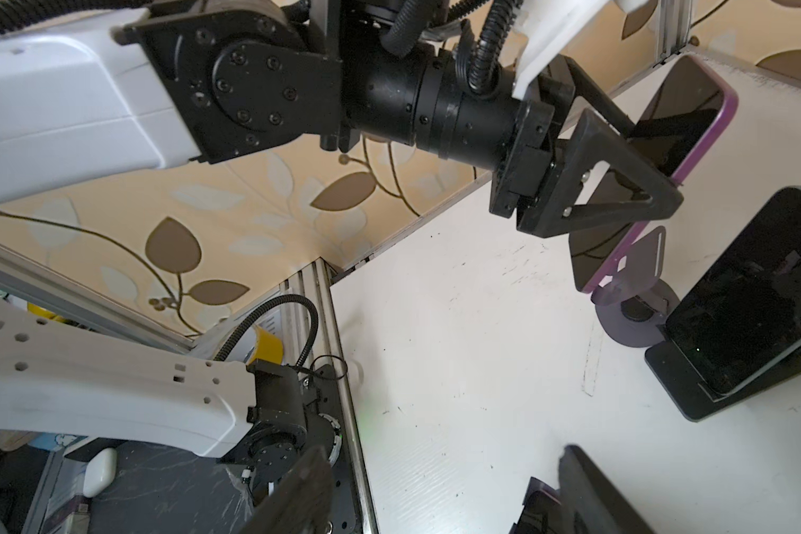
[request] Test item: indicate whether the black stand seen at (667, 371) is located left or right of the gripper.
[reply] Right.
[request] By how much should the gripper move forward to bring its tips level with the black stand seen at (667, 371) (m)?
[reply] 0.203 m.
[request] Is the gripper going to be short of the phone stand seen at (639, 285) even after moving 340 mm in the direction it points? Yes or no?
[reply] No.
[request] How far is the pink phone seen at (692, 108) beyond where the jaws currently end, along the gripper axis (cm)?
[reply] 15.3 cm.
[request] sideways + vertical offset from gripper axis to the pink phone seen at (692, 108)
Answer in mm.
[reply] 138 mm right; 71 mm up.
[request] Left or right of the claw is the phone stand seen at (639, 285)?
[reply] Right.
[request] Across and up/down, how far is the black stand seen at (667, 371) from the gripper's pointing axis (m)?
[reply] 0.215 m right; 0.151 m down.
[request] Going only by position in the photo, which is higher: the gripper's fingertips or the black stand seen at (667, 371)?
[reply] The black stand seen at (667, 371).
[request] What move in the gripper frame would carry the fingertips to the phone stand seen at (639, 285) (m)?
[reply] 0.173 m right; 0.069 m down; 0.213 m forward.
